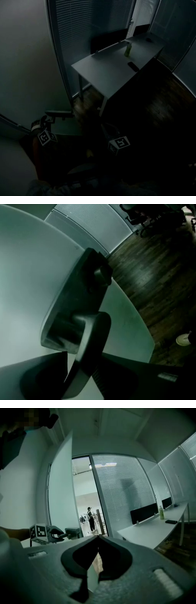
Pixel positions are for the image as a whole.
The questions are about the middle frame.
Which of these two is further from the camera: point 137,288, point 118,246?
point 118,246
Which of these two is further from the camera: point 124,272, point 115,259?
point 115,259
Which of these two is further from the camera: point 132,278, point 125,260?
point 125,260
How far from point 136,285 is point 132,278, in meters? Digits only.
0.20
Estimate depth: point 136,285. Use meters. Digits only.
1.34
